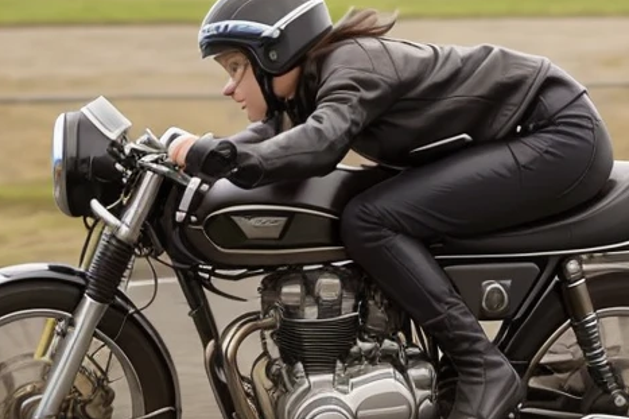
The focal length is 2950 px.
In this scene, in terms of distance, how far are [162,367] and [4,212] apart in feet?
38.3

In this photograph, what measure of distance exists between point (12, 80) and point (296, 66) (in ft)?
97.2

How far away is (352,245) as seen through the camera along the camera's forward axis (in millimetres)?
7745

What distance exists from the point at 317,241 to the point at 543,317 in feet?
2.71

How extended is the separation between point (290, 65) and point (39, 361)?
1.13 meters

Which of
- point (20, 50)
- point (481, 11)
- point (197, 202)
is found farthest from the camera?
point (481, 11)

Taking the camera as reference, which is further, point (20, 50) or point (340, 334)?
point (20, 50)

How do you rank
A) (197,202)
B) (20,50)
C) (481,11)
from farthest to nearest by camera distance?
1. (481,11)
2. (20,50)
3. (197,202)

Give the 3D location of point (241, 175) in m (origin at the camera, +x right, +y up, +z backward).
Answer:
(-0.18, 0.08, -7.39)

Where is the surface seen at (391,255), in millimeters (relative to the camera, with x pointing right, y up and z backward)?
(201, -120, -7727)

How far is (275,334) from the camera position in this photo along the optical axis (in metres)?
7.94

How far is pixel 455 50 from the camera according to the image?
8.12 metres

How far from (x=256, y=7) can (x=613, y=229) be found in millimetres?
1222

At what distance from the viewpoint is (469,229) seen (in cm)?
802

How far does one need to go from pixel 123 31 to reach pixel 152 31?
2.17 feet

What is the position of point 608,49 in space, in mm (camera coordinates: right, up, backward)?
(4269, 2331, -42957)

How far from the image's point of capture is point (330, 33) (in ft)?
25.8

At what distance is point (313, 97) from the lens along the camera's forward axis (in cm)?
795

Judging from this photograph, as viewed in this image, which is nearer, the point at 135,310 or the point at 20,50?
the point at 135,310

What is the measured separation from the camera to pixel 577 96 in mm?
8178

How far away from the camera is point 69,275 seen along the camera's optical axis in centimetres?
813

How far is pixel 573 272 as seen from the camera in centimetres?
820
